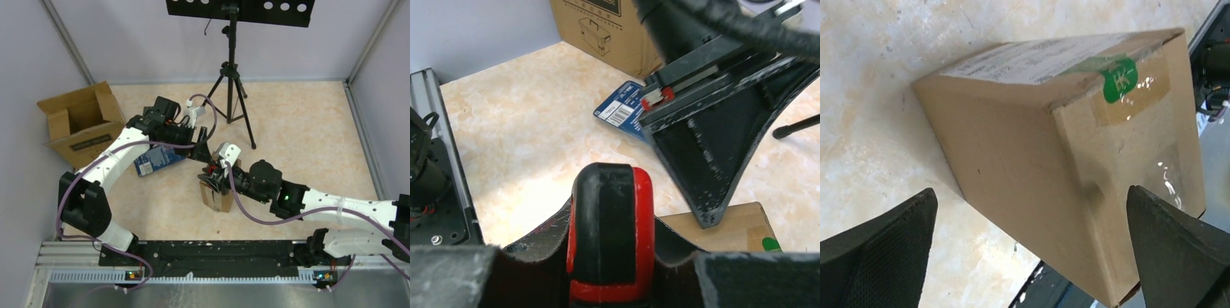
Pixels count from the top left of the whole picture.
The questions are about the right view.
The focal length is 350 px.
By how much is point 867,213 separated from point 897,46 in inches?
5.13

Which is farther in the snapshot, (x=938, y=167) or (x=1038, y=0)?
(x=1038, y=0)

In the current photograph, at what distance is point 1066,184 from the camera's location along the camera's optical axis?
0.503ft

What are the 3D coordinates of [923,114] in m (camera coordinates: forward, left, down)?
(0.288, 0.082, -0.032)

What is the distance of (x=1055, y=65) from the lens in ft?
0.59

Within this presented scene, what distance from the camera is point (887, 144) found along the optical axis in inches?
10.86

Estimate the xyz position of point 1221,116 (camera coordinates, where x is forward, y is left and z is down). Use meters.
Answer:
(0.568, -0.322, -0.061)

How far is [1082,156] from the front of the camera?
0.478ft

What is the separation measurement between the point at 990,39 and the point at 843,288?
0.27 meters

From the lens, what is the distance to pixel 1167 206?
0.384ft

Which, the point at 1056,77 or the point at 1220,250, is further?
the point at 1056,77

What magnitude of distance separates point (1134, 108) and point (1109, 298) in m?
0.09

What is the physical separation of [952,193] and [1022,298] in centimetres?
16.0

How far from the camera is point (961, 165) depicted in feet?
0.90

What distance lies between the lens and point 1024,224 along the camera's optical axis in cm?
22.4

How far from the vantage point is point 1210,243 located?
0.09m

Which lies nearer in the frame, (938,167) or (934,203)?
(934,203)

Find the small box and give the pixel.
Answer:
[1041, 166]
